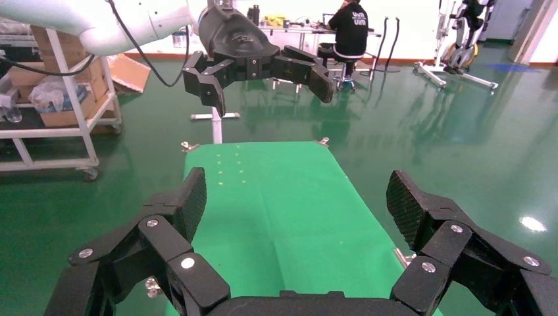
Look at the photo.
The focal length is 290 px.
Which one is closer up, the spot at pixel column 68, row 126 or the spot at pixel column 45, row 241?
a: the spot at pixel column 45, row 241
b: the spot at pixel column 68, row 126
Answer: a
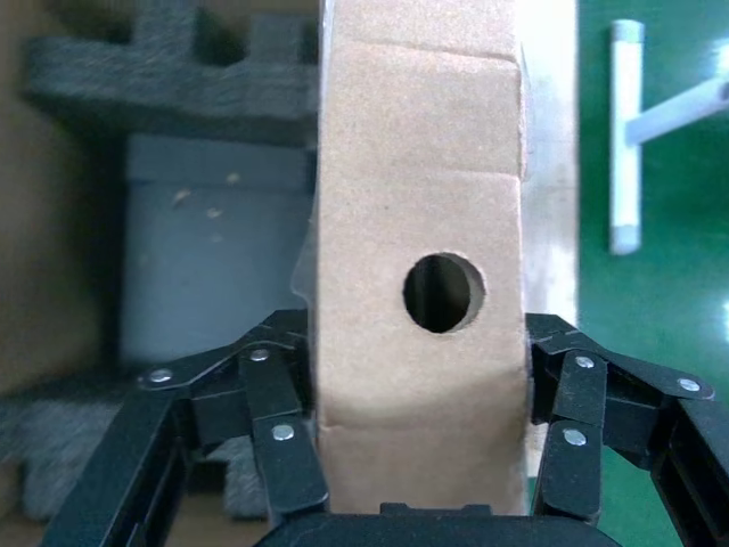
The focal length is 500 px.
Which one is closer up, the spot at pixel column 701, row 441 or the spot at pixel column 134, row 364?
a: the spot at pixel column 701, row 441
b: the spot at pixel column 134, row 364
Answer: a
